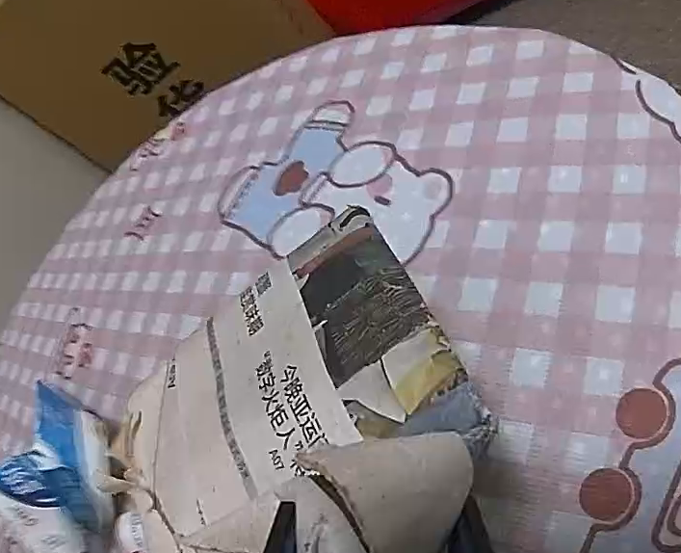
- Of the spot at 2,356 and the spot at 318,10, is the latter farther from the camera?
Options: No | Yes
- Yes
- Of the spot at 545,502 and the spot at 6,49, is the latter farther from the camera?
Options: No | Yes
- Yes
- Of the spot at 549,538 and the spot at 33,30, is the latter farther from the camera?
Options: No | Yes
- Yes
- What is the depth value of the spot at 605,47?
Options: 185.2 cm | 303.9 cm | 112.9 cm
- 112.9 cm
